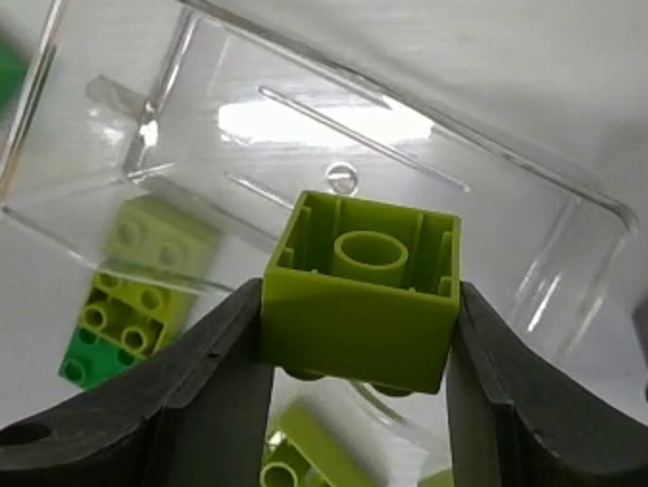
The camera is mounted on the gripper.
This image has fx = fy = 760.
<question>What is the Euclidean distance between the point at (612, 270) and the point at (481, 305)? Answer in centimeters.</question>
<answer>13.0 centimeters.</answer>
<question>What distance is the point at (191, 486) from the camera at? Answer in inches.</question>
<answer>3.5 inches.</answer>
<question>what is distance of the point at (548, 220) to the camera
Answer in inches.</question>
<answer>9.5 inches.</answer>
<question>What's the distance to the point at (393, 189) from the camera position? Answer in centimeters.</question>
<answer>25.1 centimeters.</answer>
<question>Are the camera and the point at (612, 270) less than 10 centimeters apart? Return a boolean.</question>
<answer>False</answer>
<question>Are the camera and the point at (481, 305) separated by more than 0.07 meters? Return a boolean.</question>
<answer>True</answer>
